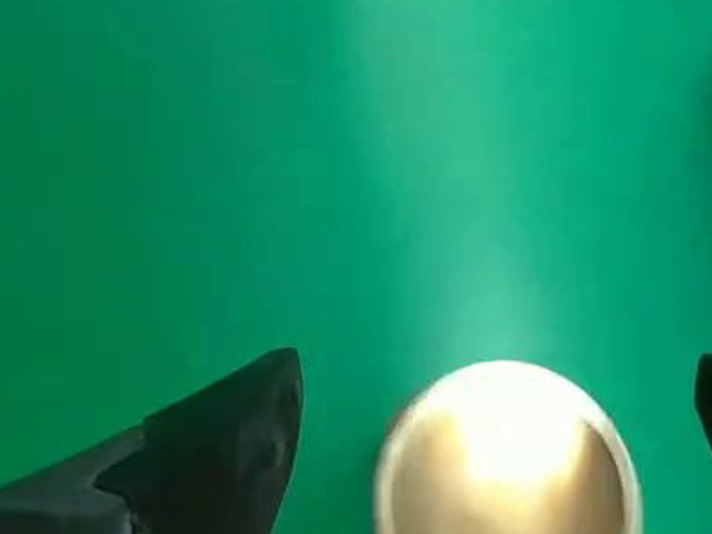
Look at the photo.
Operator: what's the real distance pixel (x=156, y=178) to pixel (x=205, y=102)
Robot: 4.5 centimetres
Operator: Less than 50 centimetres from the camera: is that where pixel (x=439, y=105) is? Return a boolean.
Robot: true
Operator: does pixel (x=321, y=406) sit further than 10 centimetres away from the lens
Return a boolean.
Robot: true
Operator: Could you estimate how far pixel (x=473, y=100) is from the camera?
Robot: 29.5 centimetres
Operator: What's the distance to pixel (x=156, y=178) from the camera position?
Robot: 28.6 centimetres
